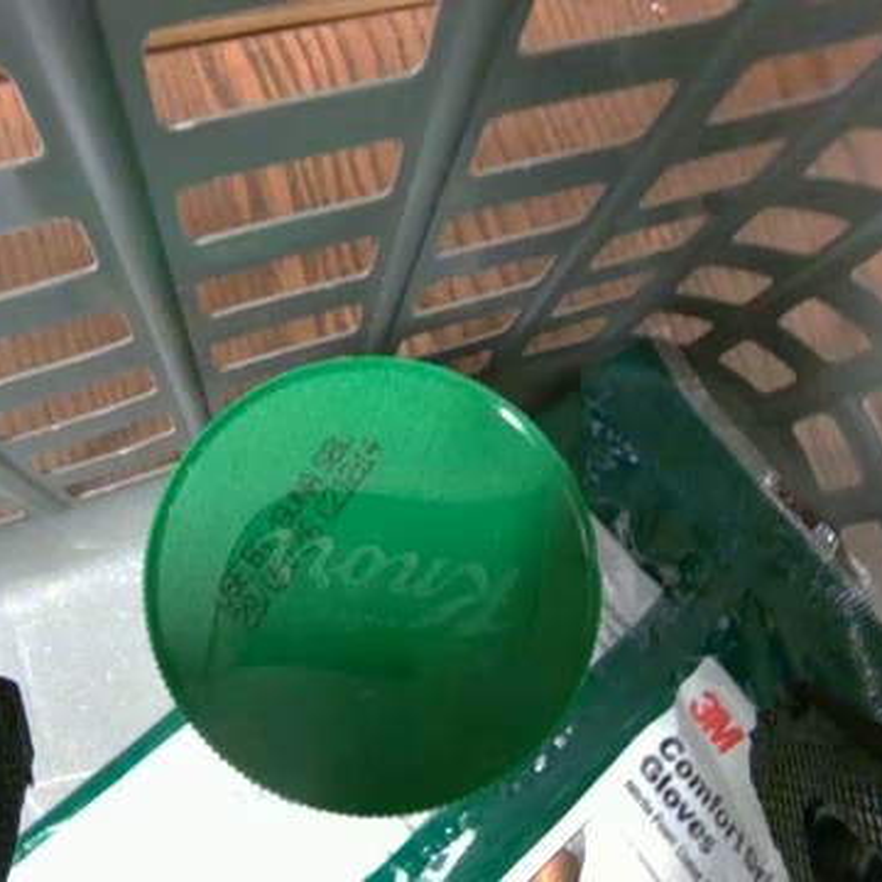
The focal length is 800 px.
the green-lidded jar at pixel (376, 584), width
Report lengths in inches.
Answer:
2.5in
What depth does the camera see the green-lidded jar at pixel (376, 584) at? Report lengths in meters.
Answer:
0.114m
